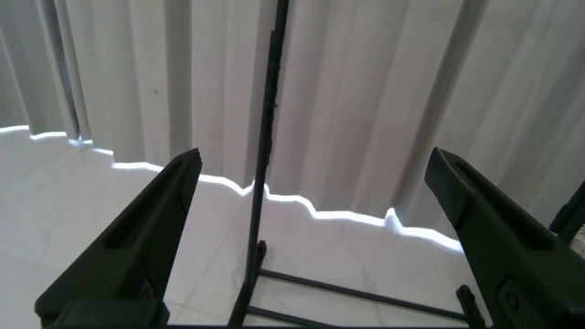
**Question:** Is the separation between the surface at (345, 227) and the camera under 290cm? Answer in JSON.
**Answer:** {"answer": true}

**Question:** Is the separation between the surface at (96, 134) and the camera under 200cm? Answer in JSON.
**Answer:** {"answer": true}

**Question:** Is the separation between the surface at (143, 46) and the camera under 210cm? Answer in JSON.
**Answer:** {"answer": true}

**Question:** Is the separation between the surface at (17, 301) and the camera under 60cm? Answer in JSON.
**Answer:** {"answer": false}

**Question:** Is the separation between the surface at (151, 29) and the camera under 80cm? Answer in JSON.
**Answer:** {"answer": false}

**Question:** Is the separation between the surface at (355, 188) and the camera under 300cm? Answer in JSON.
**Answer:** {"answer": true}

